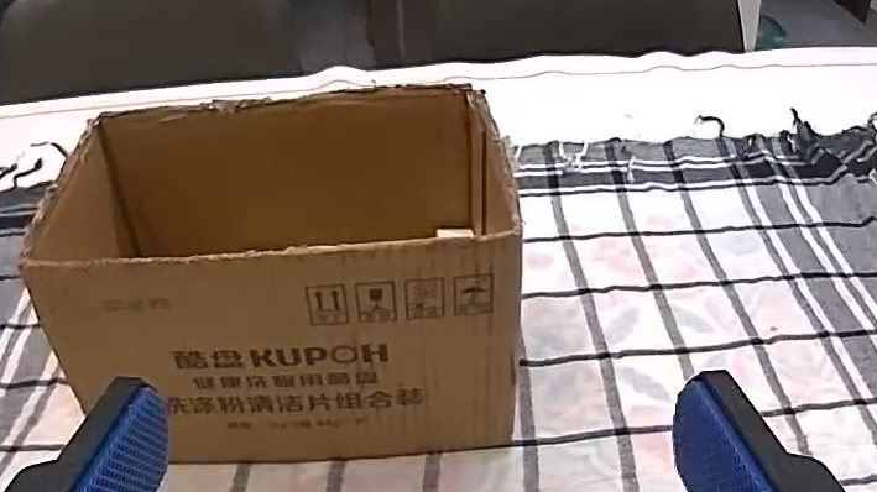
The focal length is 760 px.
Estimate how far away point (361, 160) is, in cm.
46.1
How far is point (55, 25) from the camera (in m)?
0.809
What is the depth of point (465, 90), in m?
0.440
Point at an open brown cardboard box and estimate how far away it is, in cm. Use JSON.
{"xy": [281, 303], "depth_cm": 32.9}
